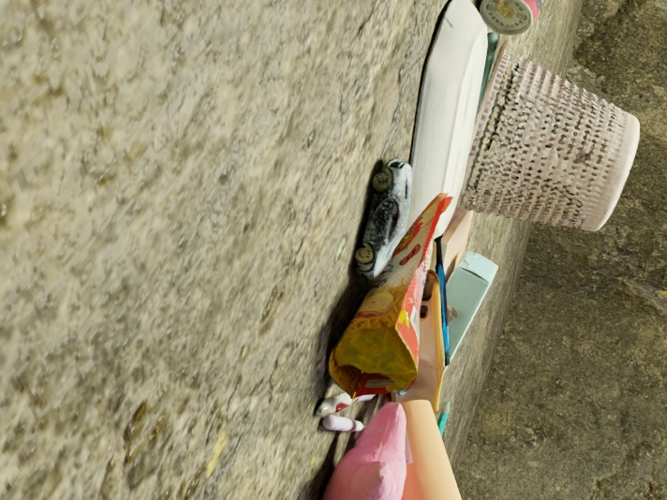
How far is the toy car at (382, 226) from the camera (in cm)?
72.1
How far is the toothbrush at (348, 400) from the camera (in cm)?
80.9
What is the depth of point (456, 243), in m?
1.13
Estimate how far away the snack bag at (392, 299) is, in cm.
78.6
